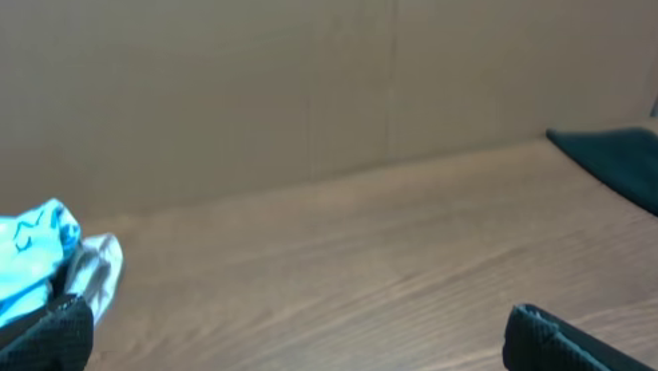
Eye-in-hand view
Prompt: Can you tell how far the spot at pixel [161, 276] is from the camera? [centimeters] Round it.
Response: 54

Prompt: Can you tell how far the spot at pixel [496, 339] is from the camera? [centimeters] Round it.
Response: 48

Prompt: Can you tell how far the spot at pixel [321, 295] is from the camera? [centimeters] Round it.
Response: 52

Prompt: Can you tell how far the spot at pixel [203, 257] is from the camera? [centimeters] Round it.
Response: 57

Prompt: Can you tell how far the spot at pixel [224, 314] is from the camera? [centimeters] Round it.
Response: 50

